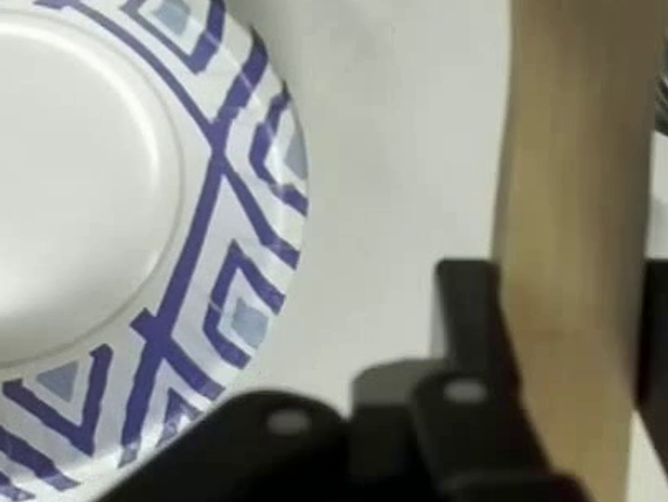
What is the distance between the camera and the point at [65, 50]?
About 303mm from the camera.
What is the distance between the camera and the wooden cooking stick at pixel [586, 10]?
About 159mm from the camera.
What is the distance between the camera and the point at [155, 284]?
About 337mm from the camera.
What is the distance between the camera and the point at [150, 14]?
About 280mm from the camera.
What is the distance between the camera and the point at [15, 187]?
About 314mm from the camera.
